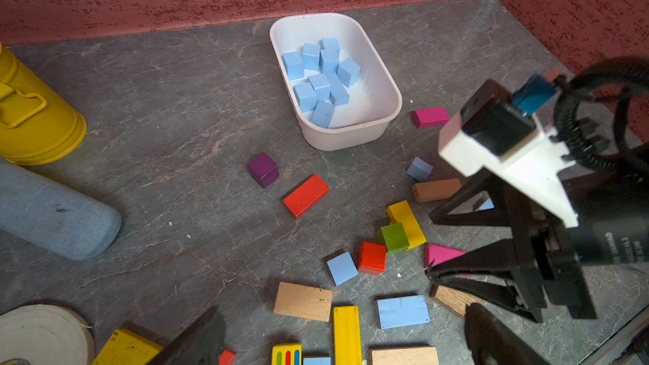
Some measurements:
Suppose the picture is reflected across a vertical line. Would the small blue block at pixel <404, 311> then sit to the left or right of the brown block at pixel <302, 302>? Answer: Left
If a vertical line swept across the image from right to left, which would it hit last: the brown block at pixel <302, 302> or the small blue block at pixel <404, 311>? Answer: The brown block
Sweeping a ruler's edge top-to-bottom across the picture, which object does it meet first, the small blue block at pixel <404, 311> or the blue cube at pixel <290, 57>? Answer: The blue cube
